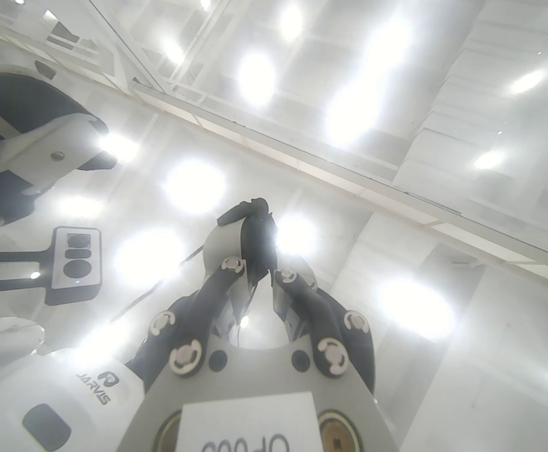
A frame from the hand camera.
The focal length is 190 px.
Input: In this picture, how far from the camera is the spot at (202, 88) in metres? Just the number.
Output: 4.70
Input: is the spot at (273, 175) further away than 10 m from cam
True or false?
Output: false
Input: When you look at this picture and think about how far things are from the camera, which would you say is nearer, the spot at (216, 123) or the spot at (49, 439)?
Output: spot at (49, 439)
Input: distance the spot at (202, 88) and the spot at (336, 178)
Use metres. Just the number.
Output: 3.96
